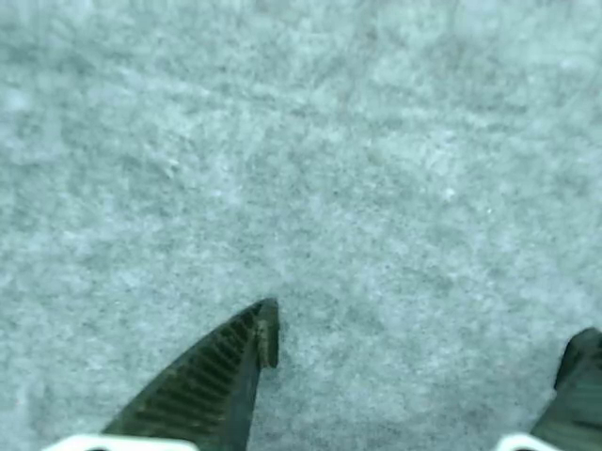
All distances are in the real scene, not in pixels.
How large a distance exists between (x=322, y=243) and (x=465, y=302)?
0.04 meters

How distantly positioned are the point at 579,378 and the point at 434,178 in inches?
2.20

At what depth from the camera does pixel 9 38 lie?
0.11 metres

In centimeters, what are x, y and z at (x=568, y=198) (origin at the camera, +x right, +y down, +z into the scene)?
(6.9, -0.7, 11.4)

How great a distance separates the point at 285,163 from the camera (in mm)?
113

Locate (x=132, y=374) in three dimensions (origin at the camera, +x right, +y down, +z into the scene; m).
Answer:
(-0.052, 0.043, 0.123)

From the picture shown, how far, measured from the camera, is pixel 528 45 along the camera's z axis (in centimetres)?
10.8

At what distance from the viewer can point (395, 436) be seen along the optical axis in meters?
0.12

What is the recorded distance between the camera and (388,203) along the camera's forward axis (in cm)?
11.4

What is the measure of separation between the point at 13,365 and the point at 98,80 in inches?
3.36

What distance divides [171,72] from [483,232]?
9.3 cm

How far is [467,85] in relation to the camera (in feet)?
0.36

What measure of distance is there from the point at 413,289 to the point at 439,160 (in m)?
0.04

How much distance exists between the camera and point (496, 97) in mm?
110

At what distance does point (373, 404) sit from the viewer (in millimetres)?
124

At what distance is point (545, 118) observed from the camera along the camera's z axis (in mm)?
111

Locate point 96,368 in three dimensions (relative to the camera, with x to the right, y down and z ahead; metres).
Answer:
(-0.062, 0.041, 0.123)

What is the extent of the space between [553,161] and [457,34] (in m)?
0.04
